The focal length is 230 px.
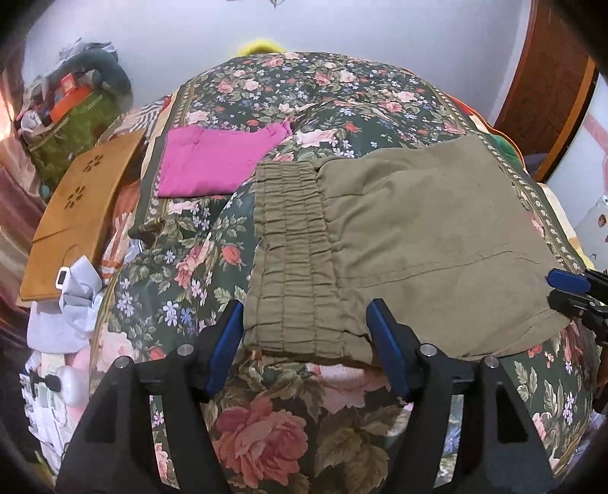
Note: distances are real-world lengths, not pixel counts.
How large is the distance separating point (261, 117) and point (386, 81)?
0.36 metres

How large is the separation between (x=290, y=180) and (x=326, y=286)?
3.95 inches

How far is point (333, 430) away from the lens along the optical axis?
9.2 centimetres

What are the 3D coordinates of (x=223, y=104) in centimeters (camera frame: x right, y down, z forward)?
(-19.3, -33.4, 45.9)

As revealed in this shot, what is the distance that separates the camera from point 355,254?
144 millimetres

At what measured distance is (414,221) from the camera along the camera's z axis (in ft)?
0.52

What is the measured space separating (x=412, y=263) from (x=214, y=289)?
14.7cm

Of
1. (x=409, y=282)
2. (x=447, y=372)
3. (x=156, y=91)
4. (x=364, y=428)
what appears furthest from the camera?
(x=156, y=91)

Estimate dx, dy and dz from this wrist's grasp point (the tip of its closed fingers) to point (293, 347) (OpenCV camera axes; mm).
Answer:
(-6, 18, -17)

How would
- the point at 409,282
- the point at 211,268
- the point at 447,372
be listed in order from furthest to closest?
1. the point at 211,268
2. the point at 409,282
3. the point at 447,372

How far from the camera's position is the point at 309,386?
114mm

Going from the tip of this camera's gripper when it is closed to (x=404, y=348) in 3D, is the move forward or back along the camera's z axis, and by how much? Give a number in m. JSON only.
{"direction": "back", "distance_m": 0.054}

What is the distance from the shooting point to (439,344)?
106 millimetres

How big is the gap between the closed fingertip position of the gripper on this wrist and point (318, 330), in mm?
19

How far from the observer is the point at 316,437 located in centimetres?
9.1

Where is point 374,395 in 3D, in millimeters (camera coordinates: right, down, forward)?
(37, 79, 101)

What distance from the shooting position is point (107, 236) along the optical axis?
0.35 meters

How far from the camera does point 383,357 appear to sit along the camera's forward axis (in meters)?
0.09

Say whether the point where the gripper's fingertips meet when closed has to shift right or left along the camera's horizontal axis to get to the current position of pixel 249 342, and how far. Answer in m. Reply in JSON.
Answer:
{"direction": "left", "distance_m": 0.030}

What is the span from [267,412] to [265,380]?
20 millimetres

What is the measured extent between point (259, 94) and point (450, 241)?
56.2 cm

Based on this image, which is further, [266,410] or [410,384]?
[266,410]

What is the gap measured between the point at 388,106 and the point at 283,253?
49.1cm

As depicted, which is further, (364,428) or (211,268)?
(211,268)

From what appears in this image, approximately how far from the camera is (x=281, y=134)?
0.38 meters

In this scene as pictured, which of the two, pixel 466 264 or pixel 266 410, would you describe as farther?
pixel 466 264

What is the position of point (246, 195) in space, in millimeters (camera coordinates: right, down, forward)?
(-62, -53, 236)
